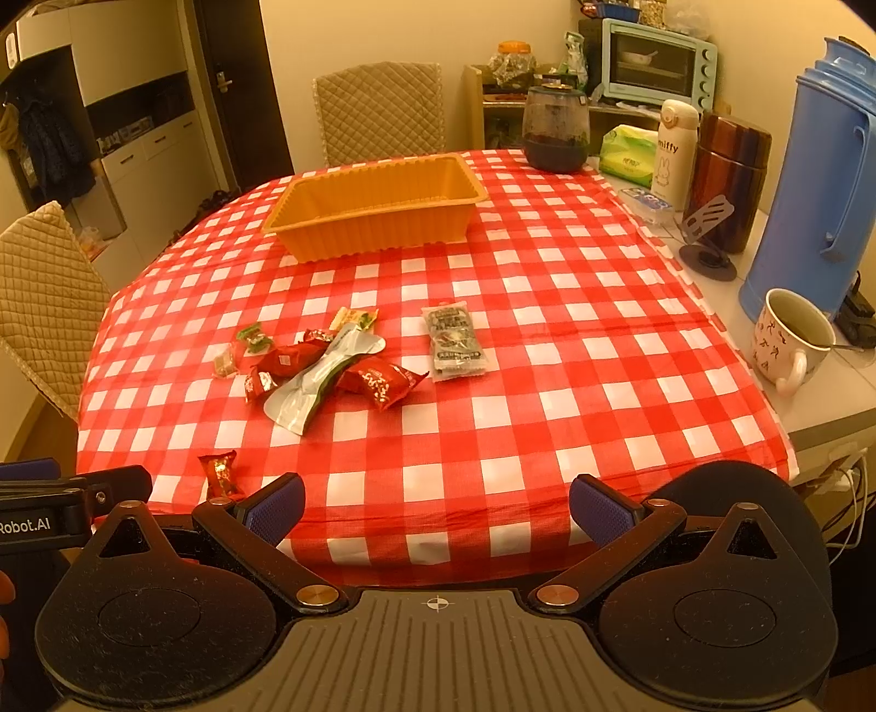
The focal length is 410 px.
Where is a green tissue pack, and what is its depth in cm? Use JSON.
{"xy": [628, 151], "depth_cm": 62.6}
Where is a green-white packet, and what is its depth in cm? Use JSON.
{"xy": [293, 404], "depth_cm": 32.5}
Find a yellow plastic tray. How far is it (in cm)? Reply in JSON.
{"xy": [418, 186], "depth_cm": 59.6}
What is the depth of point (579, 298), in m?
0.408
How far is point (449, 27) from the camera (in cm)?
109.5
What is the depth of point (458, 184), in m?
0.558
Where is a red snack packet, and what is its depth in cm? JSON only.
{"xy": [378, 379], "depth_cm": 31.1}
